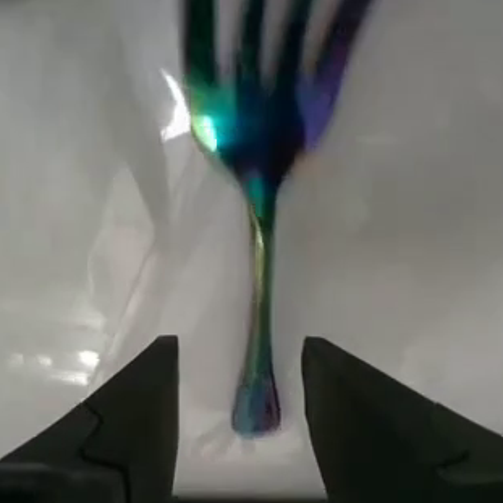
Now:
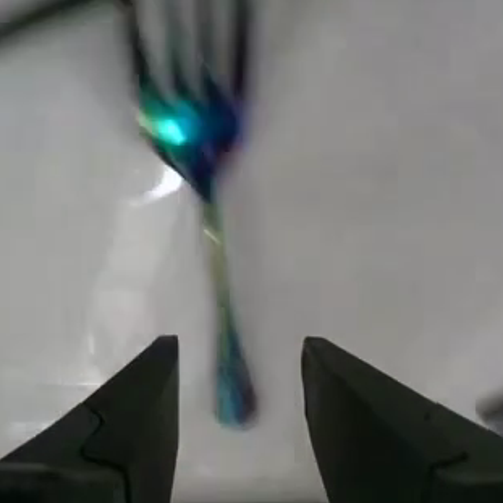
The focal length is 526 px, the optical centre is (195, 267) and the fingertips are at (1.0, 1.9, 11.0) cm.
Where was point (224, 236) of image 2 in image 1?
[273, 243]
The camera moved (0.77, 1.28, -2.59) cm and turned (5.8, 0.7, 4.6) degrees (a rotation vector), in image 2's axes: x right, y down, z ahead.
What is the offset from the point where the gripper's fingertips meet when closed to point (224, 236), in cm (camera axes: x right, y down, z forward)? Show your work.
In image 1: (273, 243)
Lens distortion: small
With the camera's turn undone = (273, 243) rotated by (-5.8, -0.7, -4.6) degrees = (266, 290)
Parallax in y = 290 − 236 = 54 px
Pixels from centre = 290 − 267 = 23 px
Depth = (focal length × move down − pixels from centre × move ahead) ÷ parallax = (526 × 1.28 − 23 × (-2.59)) ÷ 54 = (673.28 − (-59.57)) ÷ 54 = 732.85 ÷ 54 = 13.6 cm
Right of the camera = (x − centre x) × depth ÷ focal length = (224 − 195) × 13.6 ÷ 526 = 0.7 cm
Down from the camera = (y − centre y) × depth ÷ focal length = (236 − 267) × 13.6 ÷ 526 = -0.8 cm
Offset = (right, down, depth) − fingertips = (0.7, -0.8, 13.6) − (1.0, 1.9, 11.0) = (-0.3, -2.7, 2.6) cm
Between the fingers? no
